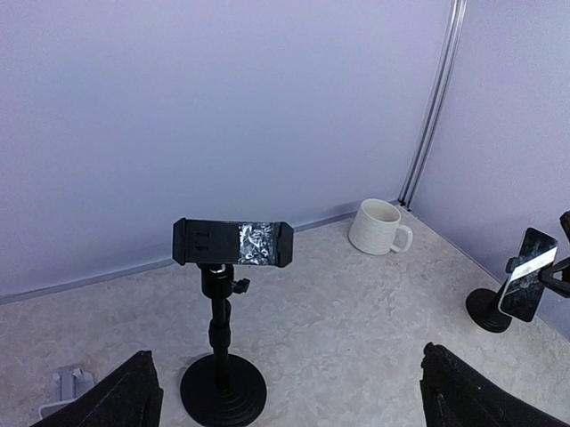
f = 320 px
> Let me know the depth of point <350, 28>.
513 mm
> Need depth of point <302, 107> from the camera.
563 mm
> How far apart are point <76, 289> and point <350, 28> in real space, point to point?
686 mm
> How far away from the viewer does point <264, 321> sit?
475 mm
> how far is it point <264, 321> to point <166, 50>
435 mm
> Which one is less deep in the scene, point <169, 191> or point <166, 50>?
point <166, 50>
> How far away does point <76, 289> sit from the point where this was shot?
452 mm
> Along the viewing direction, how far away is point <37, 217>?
396 mm
